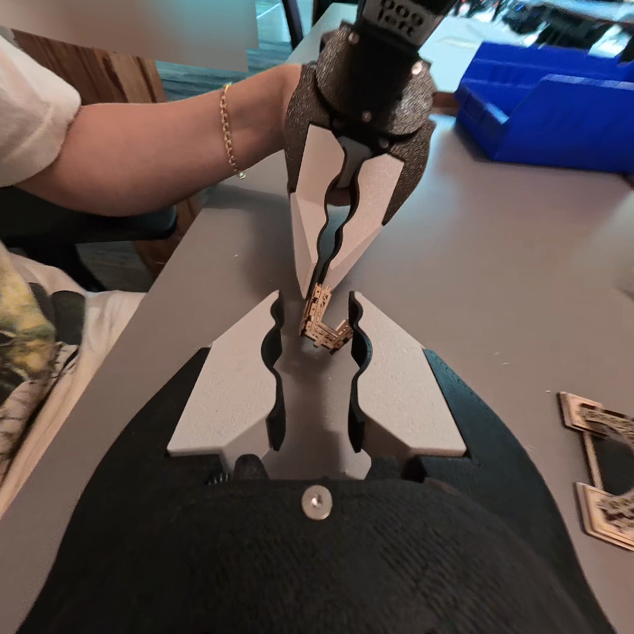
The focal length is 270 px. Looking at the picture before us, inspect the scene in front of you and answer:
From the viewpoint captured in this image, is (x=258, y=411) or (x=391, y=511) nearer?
(x=391, y=511)

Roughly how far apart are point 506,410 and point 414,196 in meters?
0.262

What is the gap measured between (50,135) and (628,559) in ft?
1.603

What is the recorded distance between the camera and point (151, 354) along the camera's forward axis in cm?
18.2

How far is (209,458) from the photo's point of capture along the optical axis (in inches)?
2.39

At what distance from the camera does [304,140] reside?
15.6 cm

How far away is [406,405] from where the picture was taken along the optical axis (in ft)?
0.238

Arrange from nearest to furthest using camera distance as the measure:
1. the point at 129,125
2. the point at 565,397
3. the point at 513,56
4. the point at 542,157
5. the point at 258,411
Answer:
the point at 258,411 → the point at 565,397 → the point at 129,125 → the point at 542,157 → the point at 513,56

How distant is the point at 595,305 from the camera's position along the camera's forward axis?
9.68 inches

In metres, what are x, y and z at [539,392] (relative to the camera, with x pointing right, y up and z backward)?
(0.160, -0.054, -0.191)

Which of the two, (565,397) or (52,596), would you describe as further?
(565,397)

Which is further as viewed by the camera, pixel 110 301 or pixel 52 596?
pixel 110 301

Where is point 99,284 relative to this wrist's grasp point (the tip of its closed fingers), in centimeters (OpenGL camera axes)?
(-38.4, 4.3, -31.7)

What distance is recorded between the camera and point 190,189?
0.905 feet

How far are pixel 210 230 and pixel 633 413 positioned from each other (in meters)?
0.368

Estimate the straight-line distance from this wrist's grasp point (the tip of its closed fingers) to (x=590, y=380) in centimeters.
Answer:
21.9

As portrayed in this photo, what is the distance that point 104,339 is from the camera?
24.2cm

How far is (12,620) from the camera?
0.357ft

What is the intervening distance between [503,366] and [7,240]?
0.504 meters

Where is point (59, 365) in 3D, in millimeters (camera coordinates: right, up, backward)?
(-200, -37, -207)

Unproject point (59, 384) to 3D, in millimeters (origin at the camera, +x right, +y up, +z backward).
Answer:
(-195, -51, -201)

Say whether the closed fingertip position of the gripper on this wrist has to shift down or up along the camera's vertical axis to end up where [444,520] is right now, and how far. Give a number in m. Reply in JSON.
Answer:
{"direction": "down", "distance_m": 0.051}

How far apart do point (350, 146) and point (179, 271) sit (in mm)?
166

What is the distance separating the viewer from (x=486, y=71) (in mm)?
468

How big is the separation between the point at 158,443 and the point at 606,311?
35.5 cm

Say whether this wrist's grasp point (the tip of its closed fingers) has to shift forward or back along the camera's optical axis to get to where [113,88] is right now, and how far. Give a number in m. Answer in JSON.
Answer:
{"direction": "forward", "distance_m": 0.387}

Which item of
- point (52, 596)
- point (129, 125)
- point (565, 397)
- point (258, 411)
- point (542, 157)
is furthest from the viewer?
point (542, 157)
